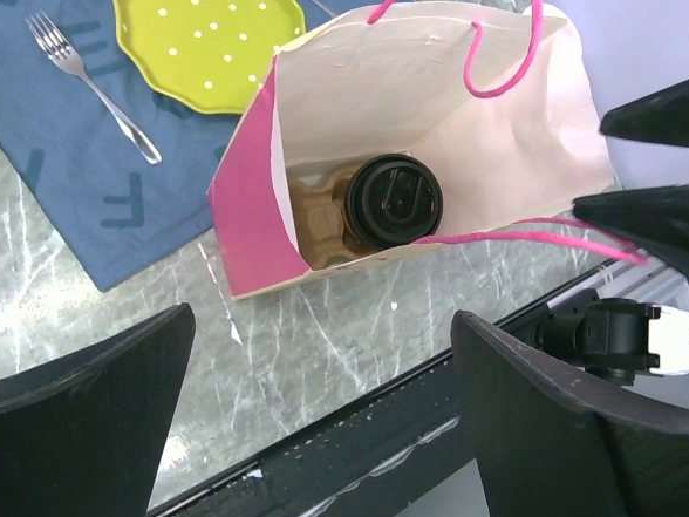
Let me know the depth of the fork located at (70, 61). Answer in mm. Reply in plain English. About 430 mm from the camera.
how far between the surface at (42, 32) and the surface at (520, 294)
Answer in mm. Reply in plain English. 594 mm
From the camera, how far is the blue cloth located at (36, 156) (mm)? Reply in plain English. It's 405 mm away.
Which is at a greater distance from the camera, the surface at (520, 294) or the yellow dotted plate located at (206, 33)? Reply in plain English. The surface at (520, 294), I'd say.
How much is the distance from the yellow dotted plate located at (206, 33) to the blue cloth located at (36, 156) (mm)? Reply in plain English. Looks like 210 mm.
i need the depth for the surface at (42, 32)
Answer in mm. Reply in plain English. It's about 424 mm away.
